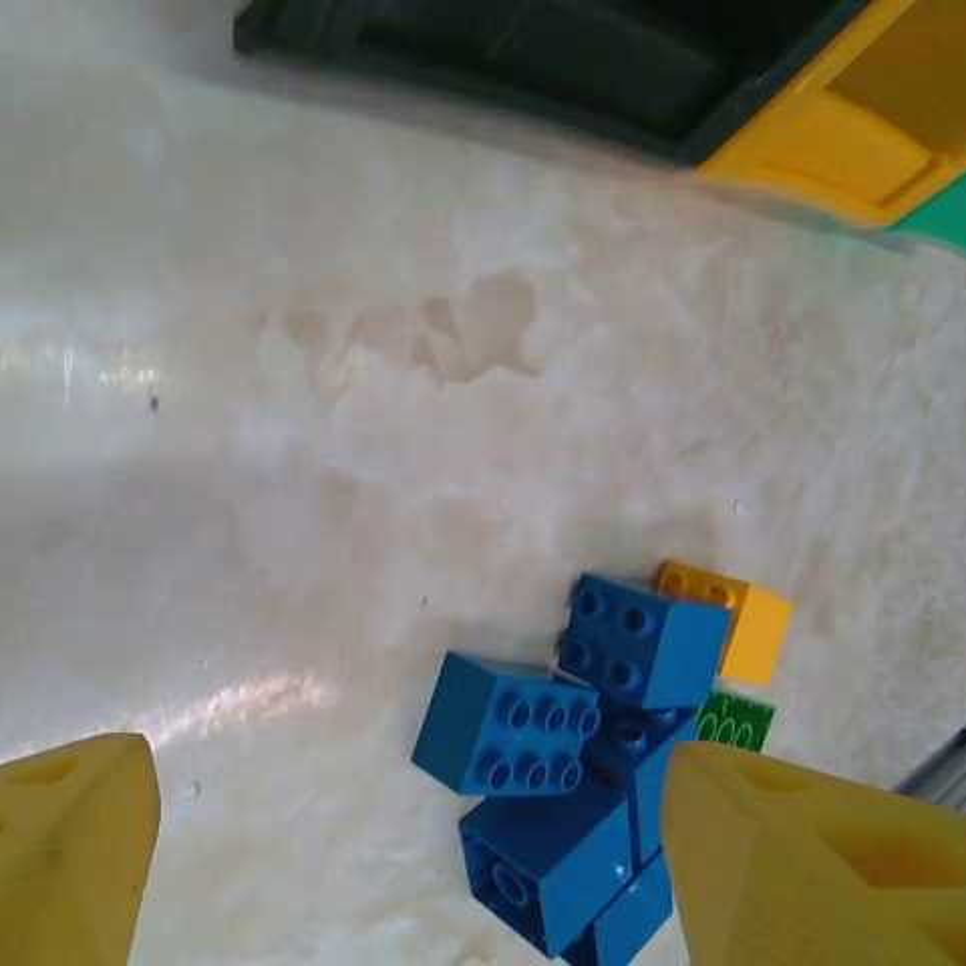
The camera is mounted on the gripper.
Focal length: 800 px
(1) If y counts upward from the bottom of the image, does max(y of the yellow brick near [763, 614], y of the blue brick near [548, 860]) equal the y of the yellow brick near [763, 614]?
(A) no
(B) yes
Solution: (B) yes
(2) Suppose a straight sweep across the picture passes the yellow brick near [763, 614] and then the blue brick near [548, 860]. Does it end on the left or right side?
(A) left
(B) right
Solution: (A) left
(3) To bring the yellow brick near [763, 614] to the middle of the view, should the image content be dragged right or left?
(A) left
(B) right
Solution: (A) left
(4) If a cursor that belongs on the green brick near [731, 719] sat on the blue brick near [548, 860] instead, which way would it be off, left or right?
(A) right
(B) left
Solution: (B) left
